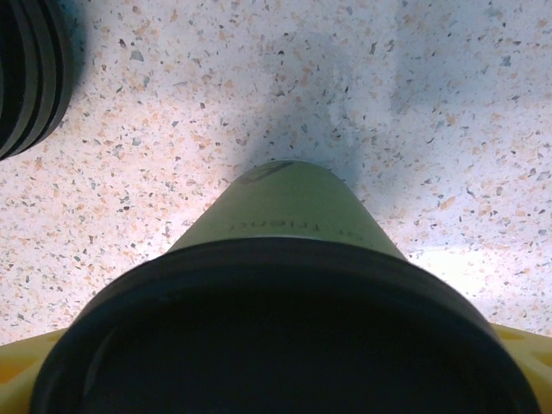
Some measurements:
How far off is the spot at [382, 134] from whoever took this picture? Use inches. 5.7 in
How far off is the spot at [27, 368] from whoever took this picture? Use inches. 2.7 in
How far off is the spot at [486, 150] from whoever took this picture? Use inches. 5.7 in
